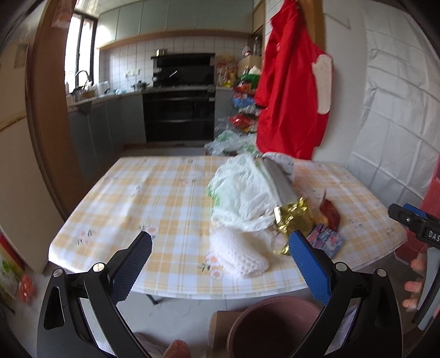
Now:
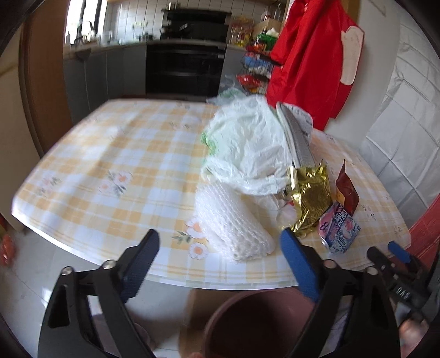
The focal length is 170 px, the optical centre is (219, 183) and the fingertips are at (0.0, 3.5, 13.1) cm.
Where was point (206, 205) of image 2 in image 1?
[218, 243]
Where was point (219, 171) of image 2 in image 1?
[224, 218]
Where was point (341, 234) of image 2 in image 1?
[326, 248]
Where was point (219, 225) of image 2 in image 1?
[228, 255]
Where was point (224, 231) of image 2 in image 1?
[232, 258]
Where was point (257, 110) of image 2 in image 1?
[246, 167]
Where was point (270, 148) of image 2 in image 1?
[259, 196]
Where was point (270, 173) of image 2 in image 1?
[261, 214]
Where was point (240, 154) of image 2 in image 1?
[238, 203]
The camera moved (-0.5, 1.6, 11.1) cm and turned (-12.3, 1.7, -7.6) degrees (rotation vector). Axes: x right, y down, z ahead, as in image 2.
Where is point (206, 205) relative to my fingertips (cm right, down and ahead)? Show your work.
Same point in image 1: (218, 243)
Lens distortion: small
With the camera's turn undone = (218, 243) rotated by (12.3, -1.7, 7.6) degrees = (208, 203)
Shift in x = 208 - 206 = 2 px, too small to triangulate
Depth ≈ 23.2 cm
Right of the camera = (x - centre x) * depth / focal length = (206 - 219) * 23.2 / 170 = -1.8 cm
Down from the camera = (y - centre y) * depth / focal length = (205 - 183) * 23.2 / 170 = 3.0 cm
From the fingertips = (right, down, depth) - fingertips = (-1.8, 3.0, 23.2) - (0.0, 3.5, 13.1) = (-1.8, -0.5, 10.1) cm
Between the fingers? no
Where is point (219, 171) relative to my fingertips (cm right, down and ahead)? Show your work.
Same point in image 1: (224, 218)
Lens distortion: too large to triangulate
Depth ≈ 27.1 cm
Right of the camera = (x - centre x) * depth / focal length = (219 - 219) * 27.1 / 170 = 0.0 cm
Down from the camera = (y - centre y) * depth / focal length = (171 - 183) * 27.1 / 170 = -1.9 cm
From the fingertips = (right, down, depth) - fingertips = (0.0, -1.9, 27.1) - (0.0, 3.5, 13.1) = (0.0, -5.4, 14.0) cm
Between the fingers? no
